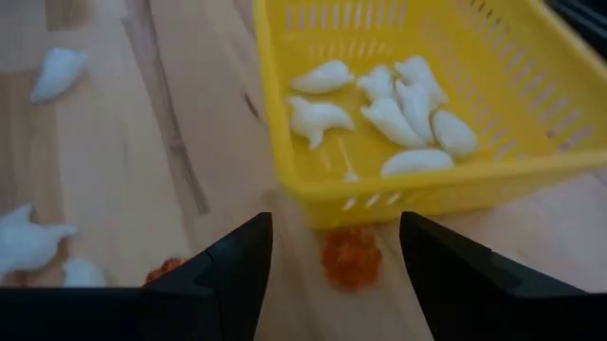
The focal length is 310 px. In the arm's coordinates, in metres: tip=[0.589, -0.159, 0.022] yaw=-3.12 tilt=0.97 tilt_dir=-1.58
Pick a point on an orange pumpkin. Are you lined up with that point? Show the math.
Orange pumpkin: at (351, 258)
Going straight down, the gripper lands at: (336, 224)
Offset right in the picture ≈ 0.008 m
Offset up in the picture ≈ -0.007 m
Picture right, in the arm's axes = (cos(yaw), sin(yaw)) = (cos(-3.12), sin(-3.12)) = (-1.000, -0.022)
Picture up, in the arm's axes = (-sin(yaw), cos(yaw)) = (0.022, -1.000)
Move = offset right * picture right + offset up * picture up = 0.008 * (-1.000, -0.022) + (-0.007) * (0.022, -1.000) = (-0.008, 0.007) m
Target = tip + move = (0.589, -0.159) + (-0.008, 0.007) = (0.581, -0.152) m
Distance to move = sqrt((-0.008)^2 + 0.007^2) = 0.011 m
Lined up (within 0.02 m)? 0.011 < 0.02, so yes
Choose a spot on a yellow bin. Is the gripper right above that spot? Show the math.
Yellow bin: at (531, 85)
Going straight down, the gripper lands at: (336, 224)
Offset right in the picture ≈ 0.079 m
Offset up in the picture ≈ 0.052 m
Picture right, in the arm's axes = (cos(yaw), sin(yaw)) = (cos(-3.12), sin(-3.12)) = (-1.000, -0.022)
Picture up, in the arm's axes = (-sin(yaw), cos(yaw)) = (0.022, -1.000)
Move = offset right * picture right + offset up * picture up = 0.079 * (-1.000, -0.022) + 0.052 * (0.022, -1.000) = (-0.078, -0.054) m
Target = tip + move = (0.589, -0.159) + (-0.078, -0.054) = (0.511, -0.213) m
Distance to move = sqrt((-0.078)^2 + (-0.054)^2) = 0.095 m
Lined up (within 0.02 m)? 0.095 >= 0.02, so no
